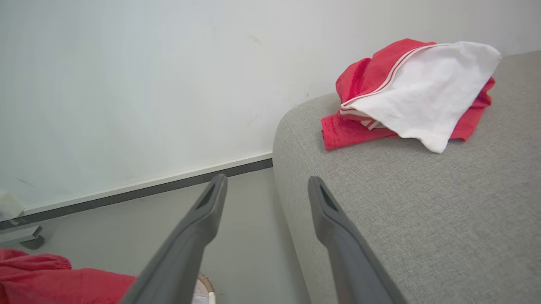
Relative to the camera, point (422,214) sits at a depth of 17.9 centimeters.
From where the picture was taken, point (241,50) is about 56.4 centimeters away.
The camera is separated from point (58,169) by 68.3 centimeters.
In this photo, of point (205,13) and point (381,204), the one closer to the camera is point (381,204).
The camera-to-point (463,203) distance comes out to 17.1 centimeters.
